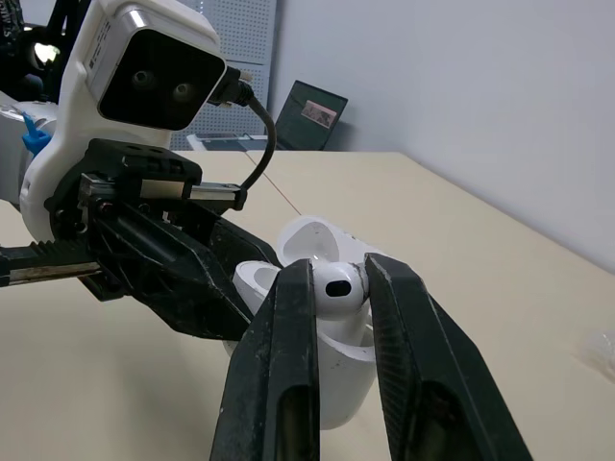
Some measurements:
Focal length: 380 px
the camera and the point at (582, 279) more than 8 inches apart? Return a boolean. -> True
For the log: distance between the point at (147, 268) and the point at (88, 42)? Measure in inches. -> About 3.4 inches
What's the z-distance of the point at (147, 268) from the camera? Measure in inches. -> About 4.3 inches
